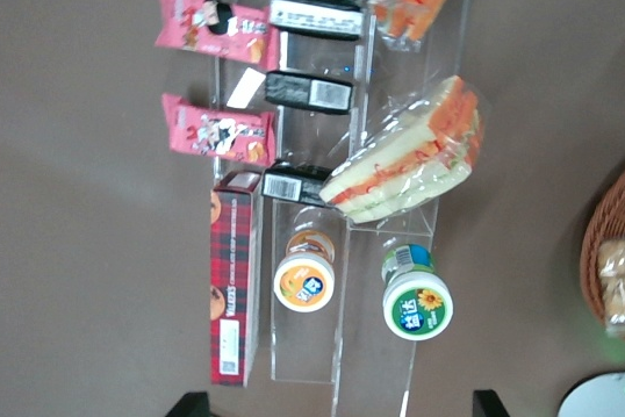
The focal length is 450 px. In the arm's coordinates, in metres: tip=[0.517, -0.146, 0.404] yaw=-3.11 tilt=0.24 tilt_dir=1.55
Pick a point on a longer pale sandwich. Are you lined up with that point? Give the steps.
Longer pale sandwich: pixel (406, 159)
Going straight down, the gripper lands at: (364, 205)
Offset right in the picture ≈ 0.032 m
Offset up in the picture ≈ 0.047 m
Picture right, in the arm's axes = (cos(yaw), sin(yaw)) = (cos(-3.11), sin(-3.11)) = (-1.000, -0.032)
Picture up, in the arm's axes = (-sin(yaw), cos(yaw)) = (0.032, -1.000)
Move = offset right × picture right + offset up × picture up = 0.032 × (-1.000, -0.032) + 0.047 × (0.032, -1.000) = (-0.030, -0.048) m
Target = tip + move = (0.517, -0.146) + (-0.030, -0.048) = (0.487, -0.194) m
Distance to move = √((-0.030)² + (-0.048)²) = 0.057 m
Lined up (within 0.02 m)? 0.057 ≥ 0.02, so no
